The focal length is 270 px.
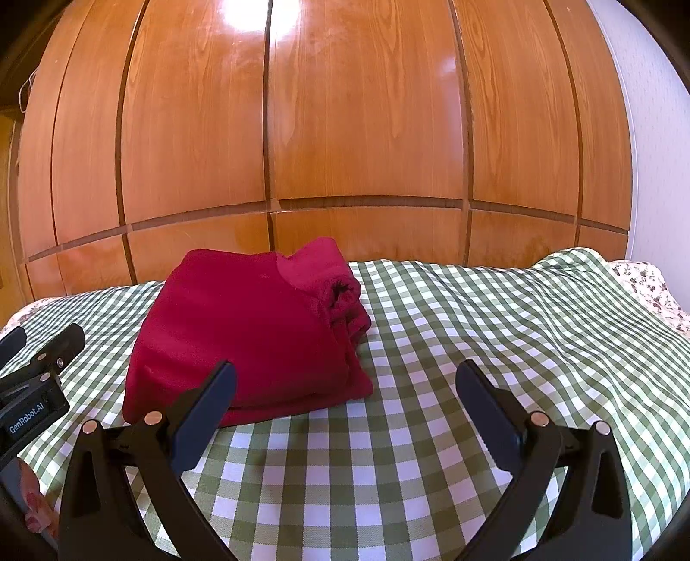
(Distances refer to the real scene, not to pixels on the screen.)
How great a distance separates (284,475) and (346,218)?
0.46m

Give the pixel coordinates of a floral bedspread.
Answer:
[647, 285]

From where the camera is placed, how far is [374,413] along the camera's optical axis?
17.0 cm

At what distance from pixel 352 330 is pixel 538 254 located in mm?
593

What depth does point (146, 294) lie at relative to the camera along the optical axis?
411 mm

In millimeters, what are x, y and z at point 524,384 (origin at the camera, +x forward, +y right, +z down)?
(176, 155, 78)

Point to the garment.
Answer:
[250, 332]

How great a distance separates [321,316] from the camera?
19.7 cm

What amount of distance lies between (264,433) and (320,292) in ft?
0.38

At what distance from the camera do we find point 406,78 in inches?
14.76

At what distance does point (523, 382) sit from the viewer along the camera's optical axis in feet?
0.58

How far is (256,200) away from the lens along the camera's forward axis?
1.498 ft

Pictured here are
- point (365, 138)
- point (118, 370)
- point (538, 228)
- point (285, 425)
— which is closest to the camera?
point (285, 425)

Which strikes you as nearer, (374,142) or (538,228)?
(374,142)

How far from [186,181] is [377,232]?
393 millimetres

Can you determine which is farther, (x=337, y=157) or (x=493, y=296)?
(x=337, y=157)

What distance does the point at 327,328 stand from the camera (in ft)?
0.62

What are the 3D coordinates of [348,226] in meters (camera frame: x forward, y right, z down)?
(0.509, 0.016, -0.127)

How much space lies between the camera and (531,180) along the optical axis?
18.67 inches
